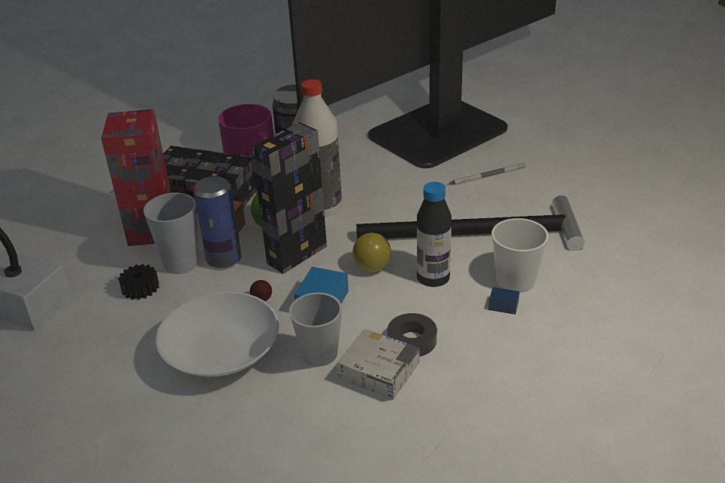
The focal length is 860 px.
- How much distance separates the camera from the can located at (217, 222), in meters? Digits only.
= 1.22
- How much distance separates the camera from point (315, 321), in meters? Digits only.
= 1.12
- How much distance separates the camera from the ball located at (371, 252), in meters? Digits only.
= 1.22
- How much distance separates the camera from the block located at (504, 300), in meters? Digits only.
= 1.16
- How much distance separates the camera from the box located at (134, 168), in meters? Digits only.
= 1.25
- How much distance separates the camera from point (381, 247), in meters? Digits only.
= 1.22
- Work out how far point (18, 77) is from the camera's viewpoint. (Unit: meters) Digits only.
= 1.85
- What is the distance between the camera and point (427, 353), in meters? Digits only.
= 1.12
